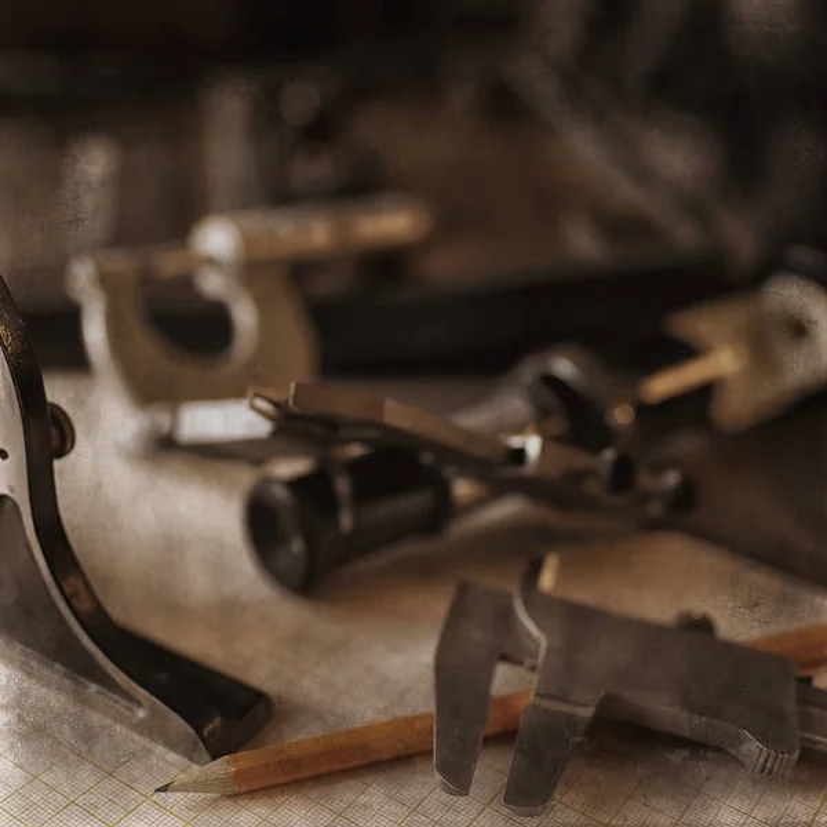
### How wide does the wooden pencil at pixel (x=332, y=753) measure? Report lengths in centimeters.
0.7 cm

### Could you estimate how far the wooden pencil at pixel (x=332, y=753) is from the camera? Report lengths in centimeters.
32.5 cm

